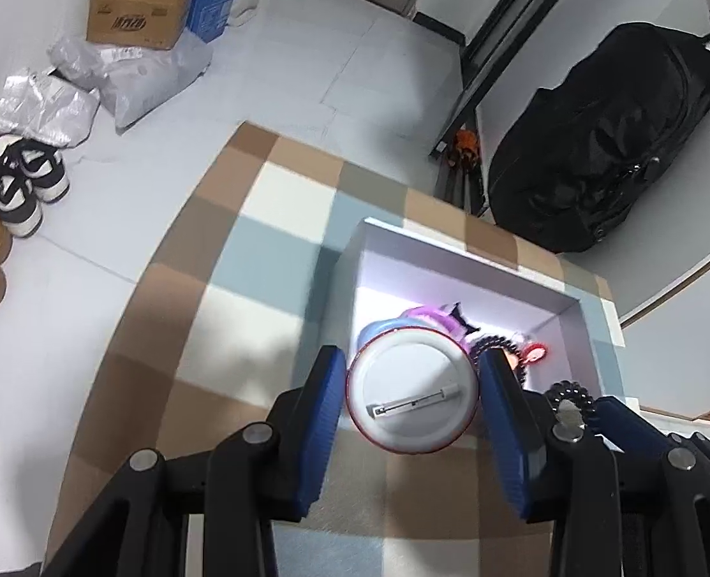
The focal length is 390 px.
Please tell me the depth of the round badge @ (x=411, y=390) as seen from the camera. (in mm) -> roughly 120 millimetres
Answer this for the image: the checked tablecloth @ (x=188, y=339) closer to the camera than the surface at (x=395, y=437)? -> no
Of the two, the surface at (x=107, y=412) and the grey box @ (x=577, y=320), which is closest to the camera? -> the surface at (x=107, y=412)
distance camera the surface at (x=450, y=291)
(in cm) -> roughly 26.8 centimetres
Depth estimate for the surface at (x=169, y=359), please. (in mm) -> roughly 197 millimetres
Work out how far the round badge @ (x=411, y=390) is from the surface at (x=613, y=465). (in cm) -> roughly 6.9 centimetres
